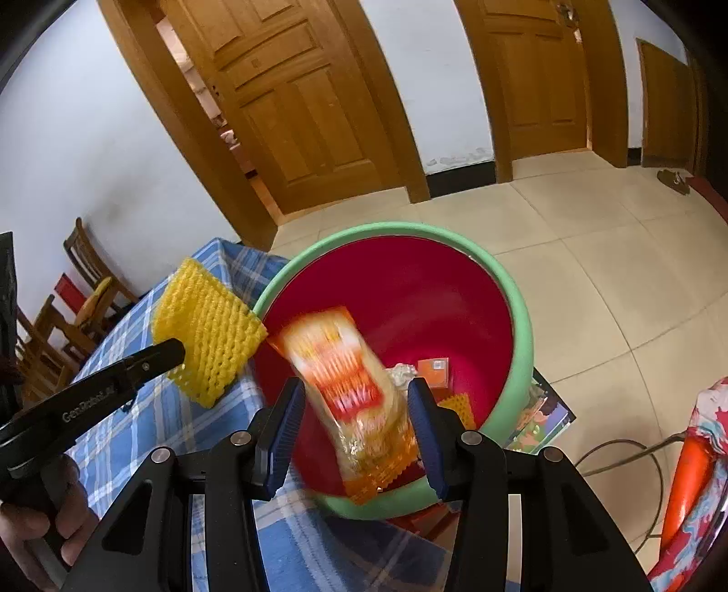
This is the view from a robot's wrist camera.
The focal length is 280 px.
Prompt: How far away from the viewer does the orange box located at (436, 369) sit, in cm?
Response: 36.6

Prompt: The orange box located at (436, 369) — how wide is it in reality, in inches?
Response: 1.6

